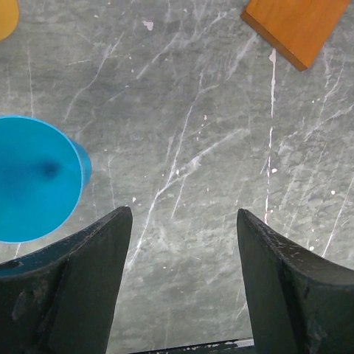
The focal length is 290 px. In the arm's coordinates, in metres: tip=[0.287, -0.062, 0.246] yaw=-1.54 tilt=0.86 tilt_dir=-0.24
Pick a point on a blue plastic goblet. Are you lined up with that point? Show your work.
Blue plastic goblet: at (19, 177)
Going straight down, the gripper lands at: (146, 185)
Gap right in the image ≈ -0.125 m
Gap up in the image ≈ 0.016 m
Image right, in the arm's axes = (cos(yaw), sin(yaw)) = (cos(-1.54), sin(-1.54)) = (0.031, -1.000)
Image up, in the arm's axes = (-sin(yaw), cos(yaw)) = (1.000, 0.031)
Move = gap right × image right + gap up × image up = -0.125 × (0.031, -1.000) + 0.016 × (1.000, 0.031) = (0.012, 0.125) m
Target = tip + move = (0.287, -0.062) + (0.012, 0.125) = (0.299, 0.063) m
Length of the move = √(0.012² + 0.125²) = 0.126 m
Lined up (within 0.02 m)? 0.126 ≥ 0.02, so no
